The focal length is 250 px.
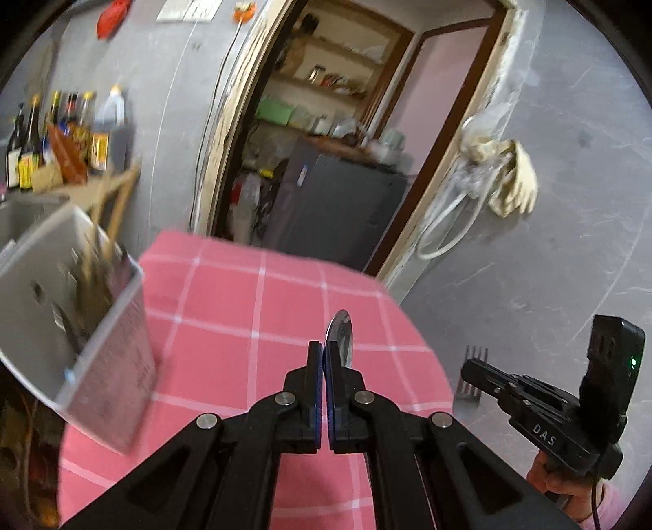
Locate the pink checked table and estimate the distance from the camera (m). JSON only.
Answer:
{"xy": [245, 294], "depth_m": 0.341}

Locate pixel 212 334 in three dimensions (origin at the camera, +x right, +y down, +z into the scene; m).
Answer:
(-0.133, 0.062, 0.281)

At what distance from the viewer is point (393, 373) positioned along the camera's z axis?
1.077ft

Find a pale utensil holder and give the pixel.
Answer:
(94, 310)

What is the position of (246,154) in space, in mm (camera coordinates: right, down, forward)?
(-587, -1006, 1708)

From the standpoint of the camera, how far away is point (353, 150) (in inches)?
44.99

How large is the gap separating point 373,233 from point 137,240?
109.2 centimetres

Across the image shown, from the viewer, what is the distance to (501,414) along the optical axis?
1.647 ft

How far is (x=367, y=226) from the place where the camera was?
4.102ft

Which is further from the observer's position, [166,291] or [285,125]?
[285,125]

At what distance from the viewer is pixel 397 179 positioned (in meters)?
1.114

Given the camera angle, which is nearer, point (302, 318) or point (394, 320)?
point (302, 318)

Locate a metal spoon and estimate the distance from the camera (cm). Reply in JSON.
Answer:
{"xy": [341, 332], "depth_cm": 13.4}

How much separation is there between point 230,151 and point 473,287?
868 mm

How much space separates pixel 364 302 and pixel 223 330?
233 millimetres

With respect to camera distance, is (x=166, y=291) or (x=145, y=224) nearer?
(x=166, y=291)

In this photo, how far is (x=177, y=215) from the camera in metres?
0.654

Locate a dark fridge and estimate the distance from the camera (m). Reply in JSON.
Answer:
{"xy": [334, 204], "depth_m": 1.129}

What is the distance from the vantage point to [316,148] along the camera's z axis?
1009mm

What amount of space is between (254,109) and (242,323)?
1476 mm

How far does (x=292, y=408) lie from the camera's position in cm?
7.5

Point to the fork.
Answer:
[476,353]
